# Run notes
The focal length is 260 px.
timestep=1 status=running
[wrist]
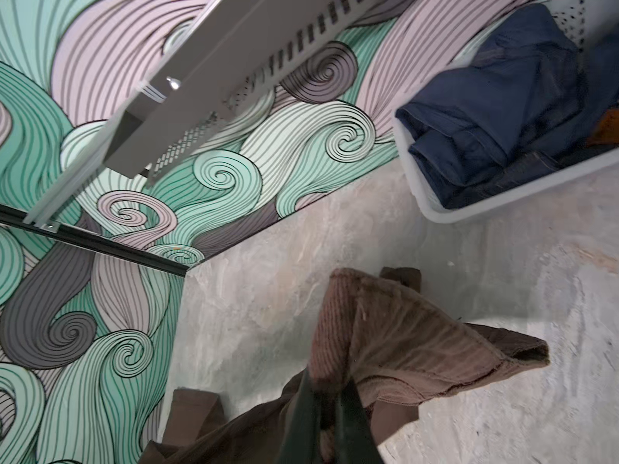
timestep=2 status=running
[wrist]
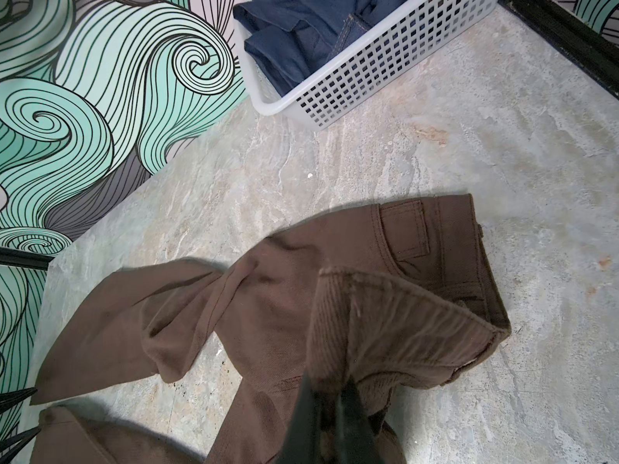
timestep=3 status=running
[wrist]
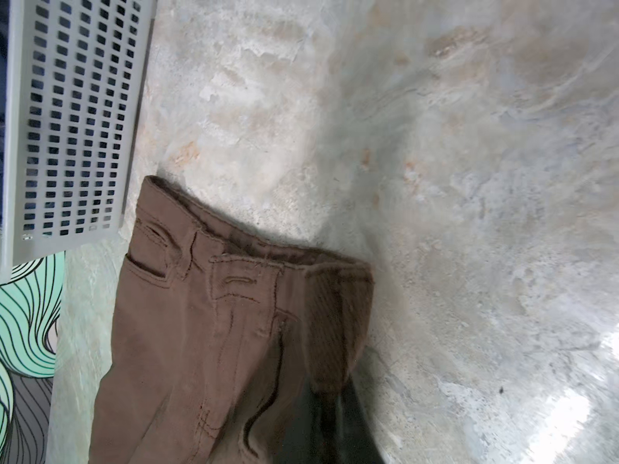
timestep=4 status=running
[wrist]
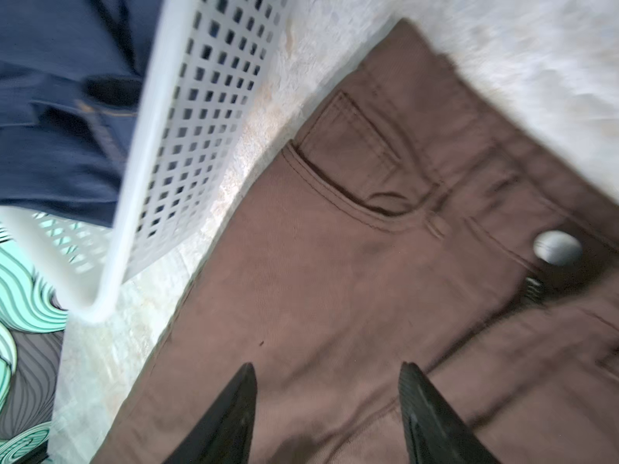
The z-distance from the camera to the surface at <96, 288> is 19.9 centimeters.
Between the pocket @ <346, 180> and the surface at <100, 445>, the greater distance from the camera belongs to the surface at <100, 445>.
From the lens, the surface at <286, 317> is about 23.6 centimeters away.
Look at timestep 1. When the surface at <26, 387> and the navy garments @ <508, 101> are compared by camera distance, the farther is the surface at <26, 387>.
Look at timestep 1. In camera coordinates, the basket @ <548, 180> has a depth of 28.3 centimeters.
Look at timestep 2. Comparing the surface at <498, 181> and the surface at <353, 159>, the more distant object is the surface at <353, 159>.
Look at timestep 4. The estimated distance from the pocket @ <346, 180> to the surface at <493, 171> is 8.7 centimeters.
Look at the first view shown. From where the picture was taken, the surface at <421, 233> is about 46.4 centimeters away.
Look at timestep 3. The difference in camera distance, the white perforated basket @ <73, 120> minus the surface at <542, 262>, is 15.1 centimeters.
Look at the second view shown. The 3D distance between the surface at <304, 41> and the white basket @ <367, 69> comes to 12.7 centimeters.
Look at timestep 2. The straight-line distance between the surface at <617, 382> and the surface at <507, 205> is 15.3 centimeters.
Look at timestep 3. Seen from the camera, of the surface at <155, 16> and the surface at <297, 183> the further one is the surface at <155, 16>.
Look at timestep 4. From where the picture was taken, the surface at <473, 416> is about 17.1 centimeters away.
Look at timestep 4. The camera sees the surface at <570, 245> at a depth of 13.0 centimeters.
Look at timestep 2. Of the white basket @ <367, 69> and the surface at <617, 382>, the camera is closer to the surface at <617, 382>.
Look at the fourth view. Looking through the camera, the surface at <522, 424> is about 15.8 centimeters away.
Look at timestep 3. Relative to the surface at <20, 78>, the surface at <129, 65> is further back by 7.2 centimeters.
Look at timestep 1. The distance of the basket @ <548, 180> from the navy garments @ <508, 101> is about 14.7 centimeters.
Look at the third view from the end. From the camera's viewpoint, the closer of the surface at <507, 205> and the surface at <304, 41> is the surface at <507, 205>.
